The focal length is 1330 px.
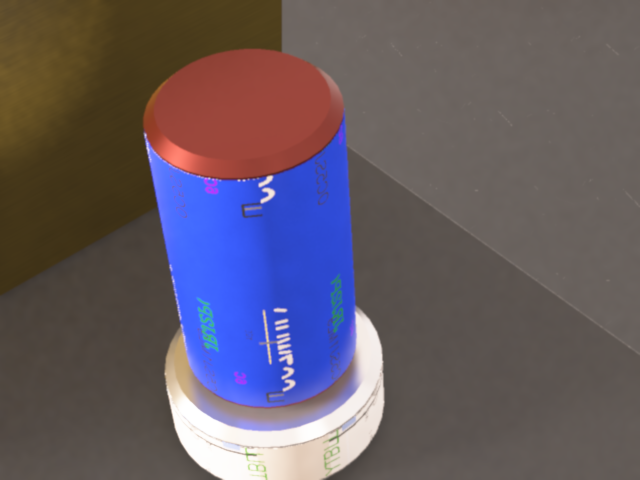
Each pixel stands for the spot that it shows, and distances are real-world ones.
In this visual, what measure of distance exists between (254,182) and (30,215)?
19.1cm

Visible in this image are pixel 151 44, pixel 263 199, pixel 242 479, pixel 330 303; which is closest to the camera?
pixel 263 199

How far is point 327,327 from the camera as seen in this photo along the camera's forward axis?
47.5 centimetres

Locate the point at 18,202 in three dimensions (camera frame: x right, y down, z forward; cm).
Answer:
(-12.8, -1.6, 56.4)

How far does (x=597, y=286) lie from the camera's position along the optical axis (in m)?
1.844

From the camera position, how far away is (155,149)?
424mm

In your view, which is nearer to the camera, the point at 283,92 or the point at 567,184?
the point at 283,92

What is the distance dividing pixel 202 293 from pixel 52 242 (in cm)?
16.0

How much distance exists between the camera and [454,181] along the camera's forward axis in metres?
2.016

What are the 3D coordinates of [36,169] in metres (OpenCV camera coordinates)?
(-0.119, -0.030, 0.558)

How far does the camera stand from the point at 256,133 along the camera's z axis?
421 millimetres

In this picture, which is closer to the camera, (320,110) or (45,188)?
(320,110)

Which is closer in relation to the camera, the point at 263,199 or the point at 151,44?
the point at 263,199

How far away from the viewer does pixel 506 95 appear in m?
2.159

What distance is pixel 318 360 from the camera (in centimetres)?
48.2

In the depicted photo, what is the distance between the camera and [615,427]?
0.525m

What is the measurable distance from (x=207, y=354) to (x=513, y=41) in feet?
6.097

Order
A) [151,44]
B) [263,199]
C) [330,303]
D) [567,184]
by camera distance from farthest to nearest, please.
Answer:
[567,184]
[151,44]
[330,303]
[263,199]

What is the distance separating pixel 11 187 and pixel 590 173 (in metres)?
1.555

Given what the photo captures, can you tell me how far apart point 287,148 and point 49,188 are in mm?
189

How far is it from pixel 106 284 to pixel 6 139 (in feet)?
0.301

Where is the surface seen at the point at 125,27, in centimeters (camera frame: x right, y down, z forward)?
(-7.9, -8.7, 54.2)

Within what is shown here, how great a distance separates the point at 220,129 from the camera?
16.68 inches
